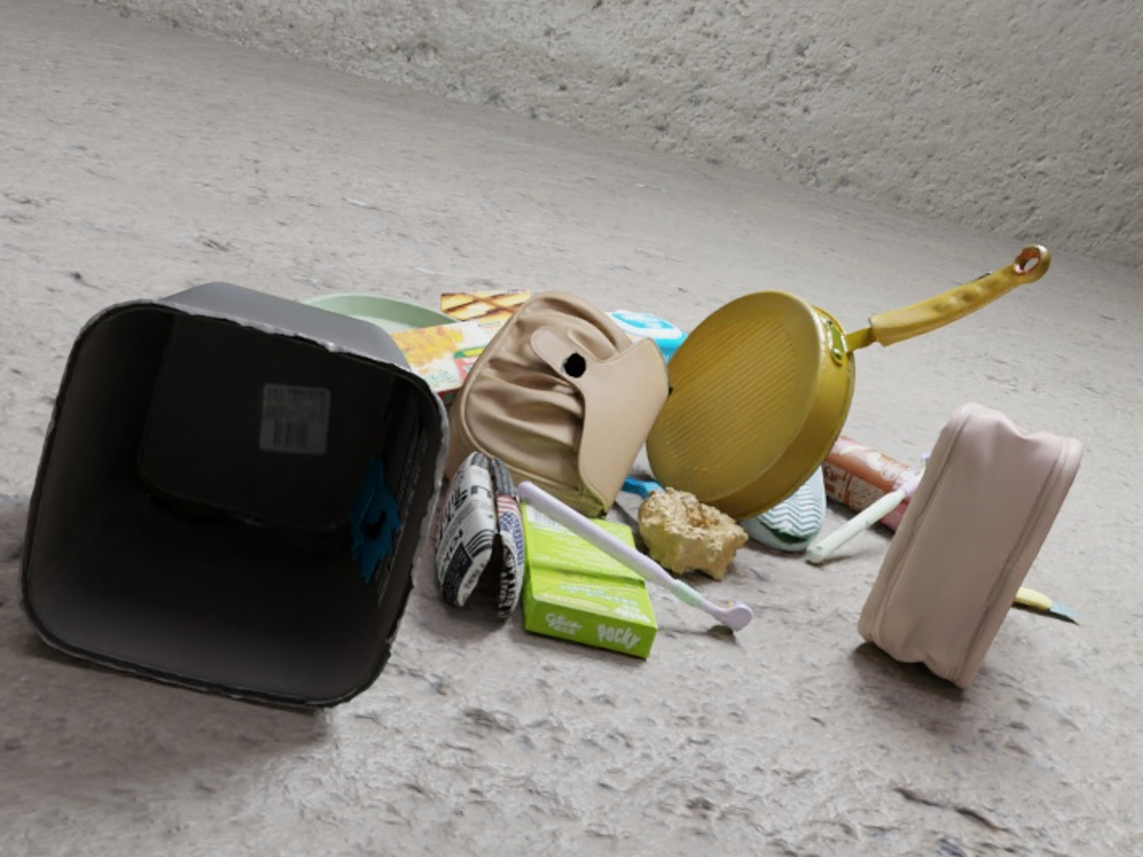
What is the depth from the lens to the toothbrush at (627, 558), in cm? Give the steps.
Opposite edges: (517, 485), (748, 624)
Actual size across the view ≈ 18.3 cm
Apparent size = √((748 − 517)² + (624 − 485)²) = 270 px
Focal length ≈ 1480 px
Distance = focal length × actual size / apparent size = 1480 × 18.3 / 270 = 100.3 cm
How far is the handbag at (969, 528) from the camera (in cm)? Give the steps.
Opposite edges: (1010, 419), (901, 662)
Actual size across the view ≈ 19.9 cm
Apparent size = √((1010 − 901)² + (662 − 419)²) = 266 px
Distance = focal length × actual size / apparent size = 1480 × 19.9 / 266 = 110.7 cm
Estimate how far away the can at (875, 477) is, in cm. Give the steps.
Opposite edges: (822, 471), (906, 506)
Actual size across the view ≈ 8.2 cm
Apparent size = √((906 − 822)² + (506 − 471)²) = 91 px
Distance = focal length × actual size / apparent size = 1480 × 8.2 / 91 = 133.4 cm
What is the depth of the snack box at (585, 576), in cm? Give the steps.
Opposite edges: (523, 506), (645, 658)
Actual size across the view ≈ 13.3 cm
Apparent size = √((645 − 523)² + (658 − 506)²) = 195 px
Distance = focal length × actual size / apparent size = 1480 × 13.3 / 195 = 100.9 cm
